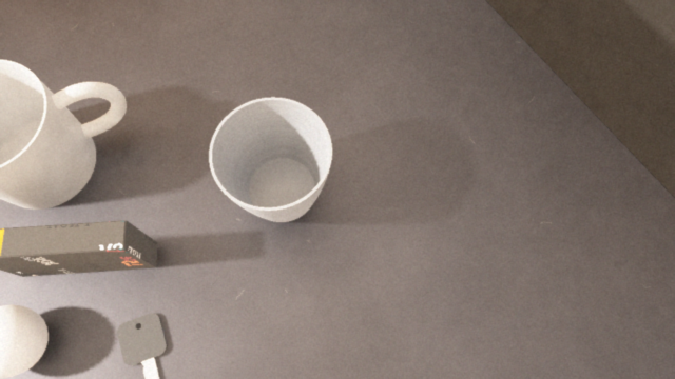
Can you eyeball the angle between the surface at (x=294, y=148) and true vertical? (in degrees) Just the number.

12

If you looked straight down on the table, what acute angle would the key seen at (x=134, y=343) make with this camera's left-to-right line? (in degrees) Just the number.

69

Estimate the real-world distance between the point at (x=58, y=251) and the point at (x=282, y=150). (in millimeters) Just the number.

154

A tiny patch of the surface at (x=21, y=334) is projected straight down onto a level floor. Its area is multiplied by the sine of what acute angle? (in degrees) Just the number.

40

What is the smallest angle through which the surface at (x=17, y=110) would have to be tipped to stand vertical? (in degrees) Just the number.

3

